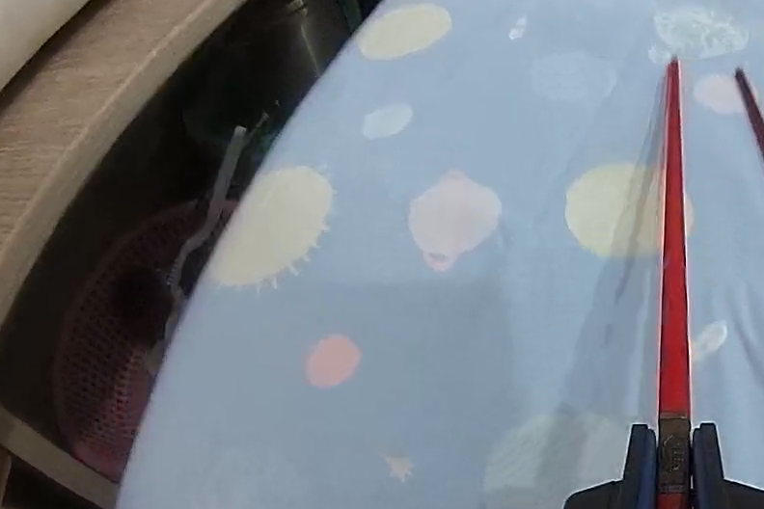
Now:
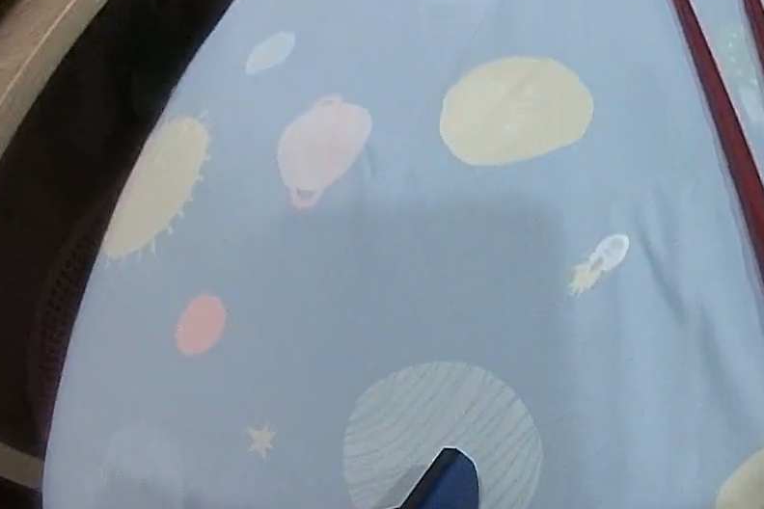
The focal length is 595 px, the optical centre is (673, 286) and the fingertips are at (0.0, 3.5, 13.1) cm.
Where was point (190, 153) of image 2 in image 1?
[312, 203]
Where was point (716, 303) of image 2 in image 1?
out of view
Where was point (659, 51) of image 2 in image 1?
[742, 168]
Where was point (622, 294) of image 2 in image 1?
[724, 370]
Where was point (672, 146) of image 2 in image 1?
[758, 252]
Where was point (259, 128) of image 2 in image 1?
[384, 190]
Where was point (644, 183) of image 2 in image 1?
[738, 282]
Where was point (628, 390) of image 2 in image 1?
[730, 444]
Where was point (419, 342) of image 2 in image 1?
[554, 397]
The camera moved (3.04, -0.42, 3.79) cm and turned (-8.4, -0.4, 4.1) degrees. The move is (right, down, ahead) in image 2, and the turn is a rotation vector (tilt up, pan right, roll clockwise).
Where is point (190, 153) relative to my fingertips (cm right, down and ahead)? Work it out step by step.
In image 1: (312, 203)
Lens distortion: too large to triangulate
Estimated depth ≈ 16.0 cm
Right of the camera ≈ -17.7 cm
Down from the camera ≈ -4.9 cm
Offset = (right, down, depth) - fingertips = (-17.7, -4.9, 16.0) - (0.0, 3.5, 13.1) = (-17.7, -8.4, 2.9) cm
Would closing now pinch that exact spot? no
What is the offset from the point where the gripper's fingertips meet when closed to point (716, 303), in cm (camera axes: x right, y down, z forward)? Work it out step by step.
In image 1: out of view, so can't triangulate
Estimated depth ≈ 14.7 cm
Right of the camera = (x - centre x) × depth / focal length = (716 - 673) × 14.7 / 595 = 1.1 cm
Down from the camera = (y - centre y) × depth / focal length = (303 - 286) × 14.7 / 595 = 0.4 cm
Offset = (right, down, depth) - fingertips = (1.1, 0.4, 14.7) - (0.0, 3.5, 13.1) = (1.1, -3.1, 1.6) cm
Would closing now pinch that exact spot? no
